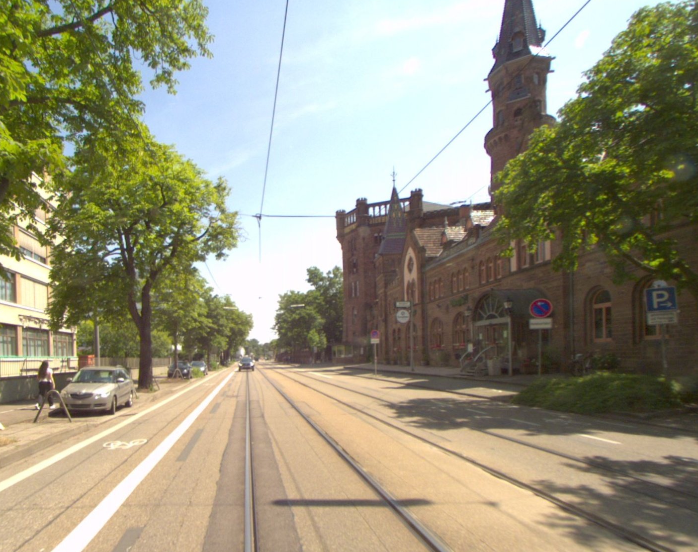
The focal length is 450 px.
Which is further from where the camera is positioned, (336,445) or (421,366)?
(421,366)

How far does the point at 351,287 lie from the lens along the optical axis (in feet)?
233

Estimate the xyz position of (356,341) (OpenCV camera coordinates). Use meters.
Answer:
(0.63, 9.28, 65.17)

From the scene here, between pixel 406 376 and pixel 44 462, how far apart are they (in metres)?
25.9

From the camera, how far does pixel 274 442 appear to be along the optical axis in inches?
330

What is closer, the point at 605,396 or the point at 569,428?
the point at 569,428

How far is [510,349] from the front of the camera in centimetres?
2351

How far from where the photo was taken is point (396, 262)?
51.5 metres

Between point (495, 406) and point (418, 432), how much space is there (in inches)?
259

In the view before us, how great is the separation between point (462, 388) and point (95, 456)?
1700cm

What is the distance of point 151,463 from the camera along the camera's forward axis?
653 cm

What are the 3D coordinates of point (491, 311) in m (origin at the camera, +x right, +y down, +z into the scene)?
(6.94, 1.98, 25.48)

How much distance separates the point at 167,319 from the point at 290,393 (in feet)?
44.4

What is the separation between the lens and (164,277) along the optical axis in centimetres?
2360

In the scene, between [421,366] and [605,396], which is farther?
[421,366]

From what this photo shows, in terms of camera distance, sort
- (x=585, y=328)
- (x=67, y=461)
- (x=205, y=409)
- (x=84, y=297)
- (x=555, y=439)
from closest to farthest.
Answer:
1. (x=67, y=461)
2. (x=555, y=439)
3. (x=205, y=409)
4. (x=84, y=297)
5. (x=585, y=328)

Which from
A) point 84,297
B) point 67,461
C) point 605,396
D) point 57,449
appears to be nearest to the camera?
point 67,461

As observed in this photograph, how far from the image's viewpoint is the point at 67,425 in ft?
34.8

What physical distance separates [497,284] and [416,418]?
767 inches

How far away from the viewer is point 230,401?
1636 centimetres

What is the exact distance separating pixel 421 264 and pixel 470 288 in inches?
309

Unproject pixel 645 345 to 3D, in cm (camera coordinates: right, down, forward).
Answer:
(1081, 287, 1994)

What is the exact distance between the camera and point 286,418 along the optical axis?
464 inches
